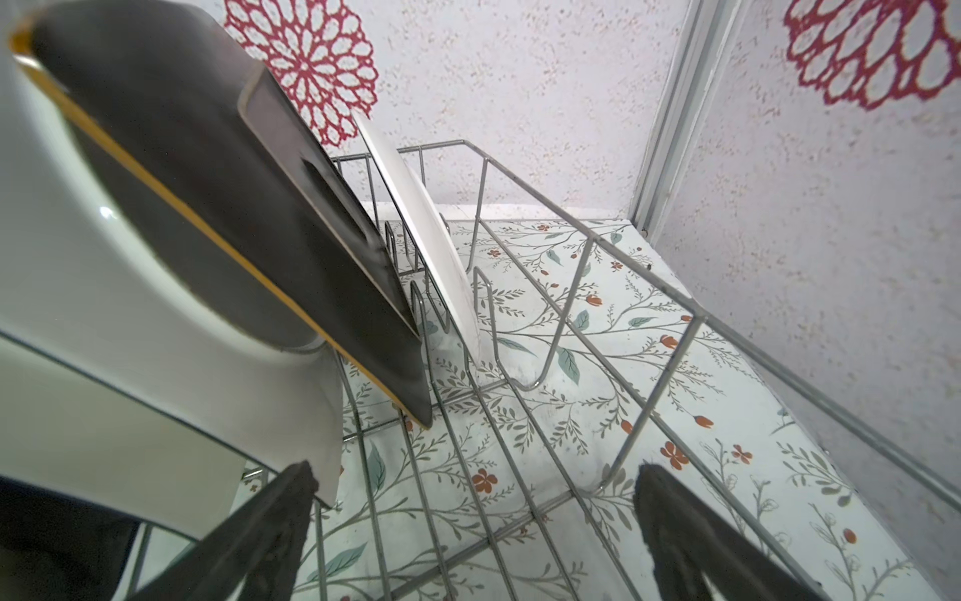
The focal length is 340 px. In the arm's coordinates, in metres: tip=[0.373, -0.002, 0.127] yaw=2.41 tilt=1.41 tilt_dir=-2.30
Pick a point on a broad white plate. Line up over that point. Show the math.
Broad white plate: at (408, 193)
Going straight down, the gripper lands: below the image
Gap right in the image ≈ -0.033 m
Gap up in the image ≈ 0.119 m
Image right, in the arm's axes = (cos(yaw), sin(yaw)) = (cos(2.41), sin(2.41)) = (-0.744, 0.668)
Image up, in the arm's axes = (-sin(yaw), cos(yaw)) = (-0.668, -0.744)
Move = gap right × image right + gap up × image up = -0.033 × (-0.744, 0.668) + 0.119 × (-0.668, -0.744) = (-0.055, -0.111) m
Goal = tip + move = (0.373, -0.002) + (-0.055, -0.111) = (0.318, -0.113) m
Length of the move = √((-0.055)² + (-0.111)²) = 0.124 m
Lined up to begin with (within 0.02 m)? 0.124 ≥ 0.02, so no
